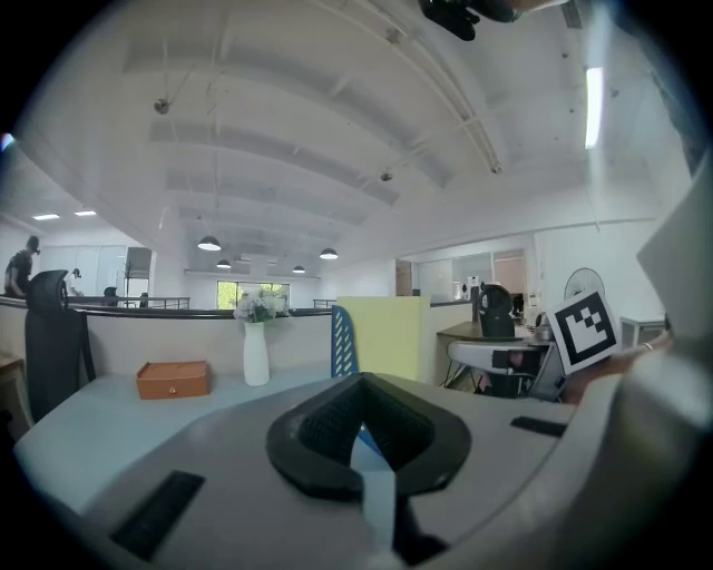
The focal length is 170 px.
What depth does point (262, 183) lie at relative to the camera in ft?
10.655

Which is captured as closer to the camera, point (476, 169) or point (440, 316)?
point (440, 316)

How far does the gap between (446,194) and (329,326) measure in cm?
385.2

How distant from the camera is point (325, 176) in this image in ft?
10.081

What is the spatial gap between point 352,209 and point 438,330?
4.275 metres

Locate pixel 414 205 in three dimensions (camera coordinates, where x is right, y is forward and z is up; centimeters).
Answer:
(136.5, 382.8, 204.6)

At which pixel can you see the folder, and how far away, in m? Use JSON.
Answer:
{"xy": [384, 334], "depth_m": 0.296}

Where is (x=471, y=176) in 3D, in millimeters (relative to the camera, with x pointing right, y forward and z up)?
(2294, 2706, 2287)

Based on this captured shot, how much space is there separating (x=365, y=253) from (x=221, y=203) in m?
4.390

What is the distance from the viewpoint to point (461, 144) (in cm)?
206.0

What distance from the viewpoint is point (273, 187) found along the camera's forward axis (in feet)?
11.393

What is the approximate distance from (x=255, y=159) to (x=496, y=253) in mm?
6131

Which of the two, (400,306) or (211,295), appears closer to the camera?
(400,306)

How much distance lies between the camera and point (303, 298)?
6.817 meters

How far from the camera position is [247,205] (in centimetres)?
378.0

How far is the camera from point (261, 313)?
51.5 centimetres

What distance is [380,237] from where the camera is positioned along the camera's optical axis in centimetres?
476.7

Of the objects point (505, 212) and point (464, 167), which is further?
point (464, 167)
